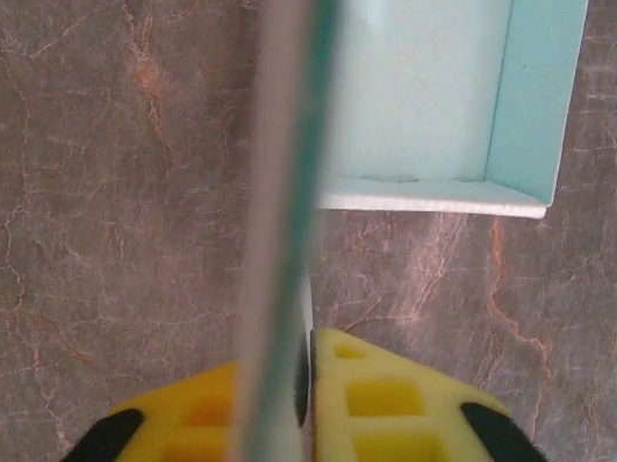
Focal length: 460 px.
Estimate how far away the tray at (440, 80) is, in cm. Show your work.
True size ≈ 9.8 cm
Edge pixels: (340, 43), (575, 69)
Size in the image = √((575 − 340)² + (69 − 43)²) = 236 px
Distance = focal length × true size / size in the image = 460 × 9.8 / 236 = 19.1 cm
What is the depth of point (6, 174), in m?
0.18
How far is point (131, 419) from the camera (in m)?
0.06
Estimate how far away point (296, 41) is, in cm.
19.7
